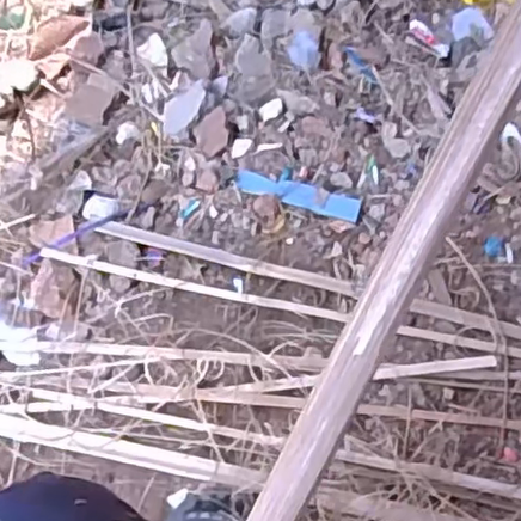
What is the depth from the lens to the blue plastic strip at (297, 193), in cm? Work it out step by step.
Opposite edges: (235, 176), (360, 213)
Real span across the line of sight ≈ 19.9 cm
Apparent span = √((360 − 235)² + (213 − 176)²) = 130 px
Focal length ≈ 750 px
Distance from the camera = focal length × real span / apparent span = 750 × 19.9 / 130 = 114.8 cm
